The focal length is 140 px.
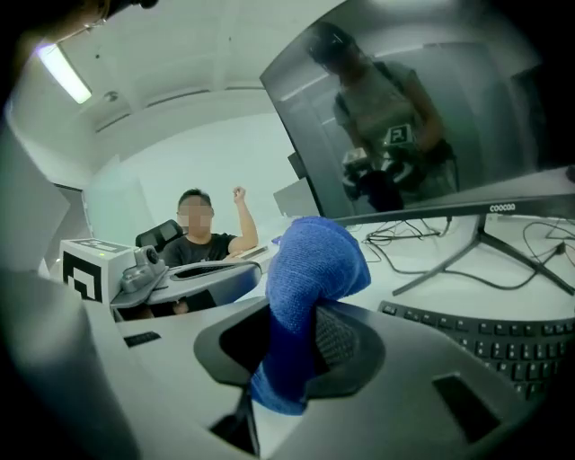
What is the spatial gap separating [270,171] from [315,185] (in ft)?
6.620

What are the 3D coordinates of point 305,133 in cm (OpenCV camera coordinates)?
(2.9, -17.6, 21.5)

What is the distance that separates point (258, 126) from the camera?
1934mm

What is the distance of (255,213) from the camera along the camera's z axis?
6.512 feet

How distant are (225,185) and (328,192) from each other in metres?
1.917

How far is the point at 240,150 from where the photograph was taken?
1840 mm

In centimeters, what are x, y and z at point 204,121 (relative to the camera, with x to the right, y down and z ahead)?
(-133.6, -170.9, 159.0)

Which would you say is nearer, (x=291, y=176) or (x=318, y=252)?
(x=318, y=252)

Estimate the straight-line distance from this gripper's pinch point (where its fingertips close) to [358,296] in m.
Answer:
0.162

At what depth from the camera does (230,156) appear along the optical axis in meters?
1.786

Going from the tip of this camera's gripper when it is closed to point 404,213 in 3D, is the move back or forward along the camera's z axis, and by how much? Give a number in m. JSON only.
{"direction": "forward", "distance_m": 0.057}

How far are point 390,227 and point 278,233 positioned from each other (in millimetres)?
590

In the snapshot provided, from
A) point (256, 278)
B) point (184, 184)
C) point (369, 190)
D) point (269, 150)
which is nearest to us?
point (256, 278)

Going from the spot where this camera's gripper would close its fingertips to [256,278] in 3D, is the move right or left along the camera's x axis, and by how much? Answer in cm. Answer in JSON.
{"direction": "left", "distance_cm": 2.7}

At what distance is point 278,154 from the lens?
2.085 m

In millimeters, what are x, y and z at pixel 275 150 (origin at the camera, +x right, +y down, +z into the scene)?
(-230, -1325, 2062)

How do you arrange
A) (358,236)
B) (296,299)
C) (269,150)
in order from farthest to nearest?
(269,150) → (358,236) → (296,299)

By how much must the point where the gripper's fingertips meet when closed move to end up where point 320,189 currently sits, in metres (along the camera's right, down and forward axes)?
(0.066, -0.131, 0.143)

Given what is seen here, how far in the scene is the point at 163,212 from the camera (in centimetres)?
143.2

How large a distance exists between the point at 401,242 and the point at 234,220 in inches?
75.48

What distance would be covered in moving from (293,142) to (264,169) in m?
1.974

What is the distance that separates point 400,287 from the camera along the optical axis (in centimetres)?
16.4

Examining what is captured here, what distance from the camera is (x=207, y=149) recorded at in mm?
1648

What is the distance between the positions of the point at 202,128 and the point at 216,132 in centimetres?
23.8

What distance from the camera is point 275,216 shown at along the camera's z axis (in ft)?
6.929

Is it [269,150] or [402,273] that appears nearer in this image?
[402,273]

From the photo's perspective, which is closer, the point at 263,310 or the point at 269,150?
the point at 263,310
